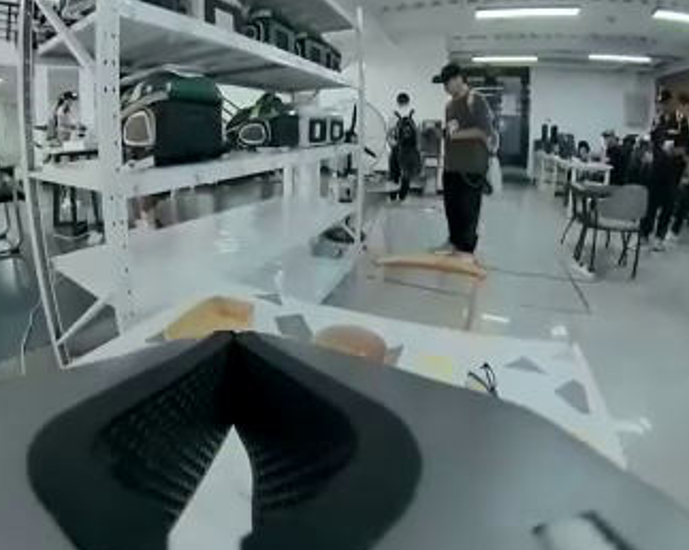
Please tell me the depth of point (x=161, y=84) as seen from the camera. Point (x=161, y=84) sits about 669 millimeters away.
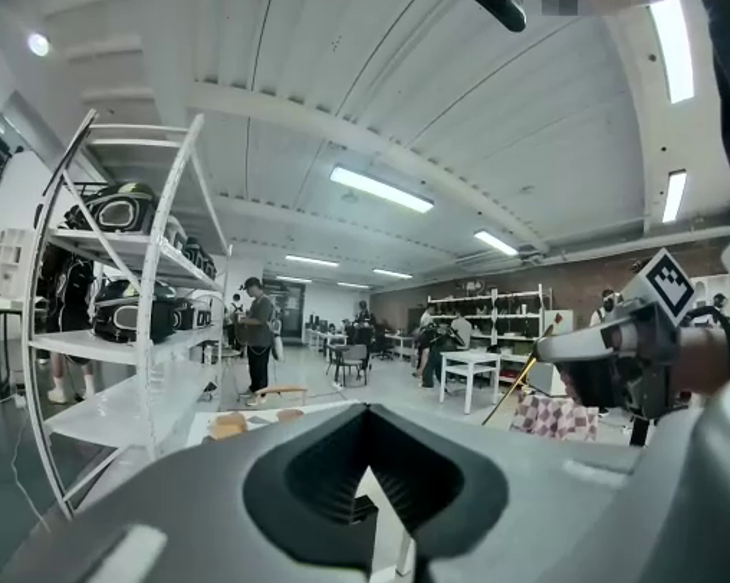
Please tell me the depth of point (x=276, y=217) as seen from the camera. Point (x=276, y=217) sits about 3179 millimeters away.
